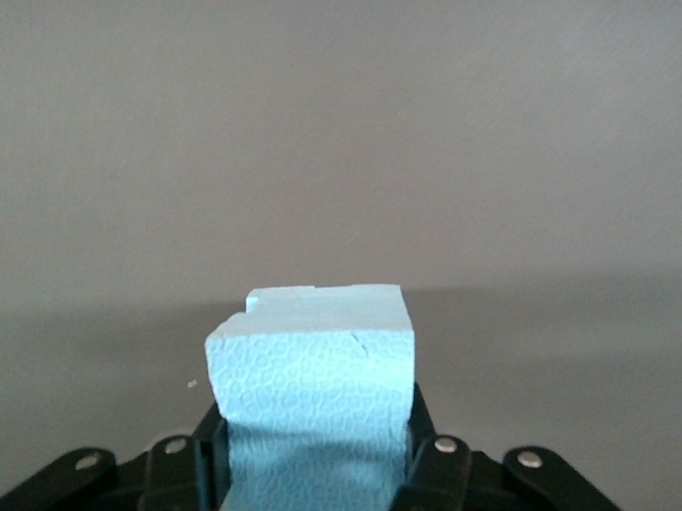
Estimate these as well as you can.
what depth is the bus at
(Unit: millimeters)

Not in this picture

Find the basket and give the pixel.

Not in view

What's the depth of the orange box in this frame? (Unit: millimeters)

No orange box in this image

